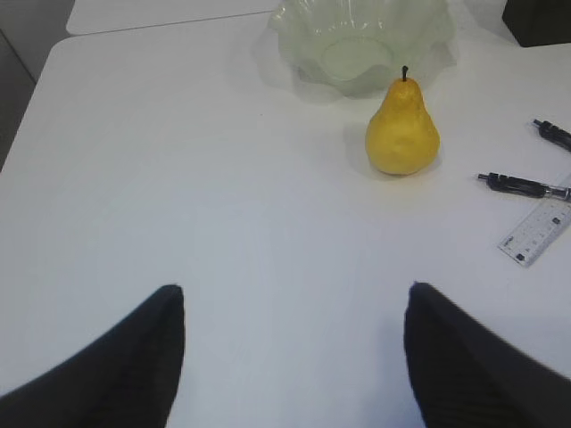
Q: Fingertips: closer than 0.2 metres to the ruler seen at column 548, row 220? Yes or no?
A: no
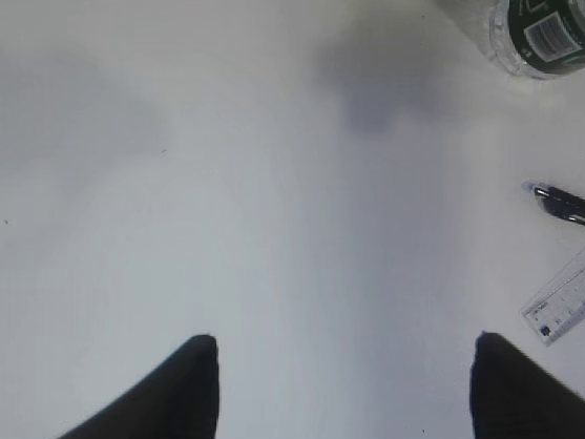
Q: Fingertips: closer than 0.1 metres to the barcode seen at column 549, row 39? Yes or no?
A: no
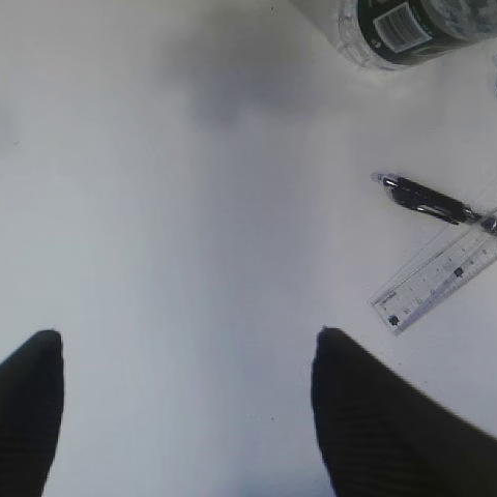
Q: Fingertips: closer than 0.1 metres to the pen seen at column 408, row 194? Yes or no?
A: no
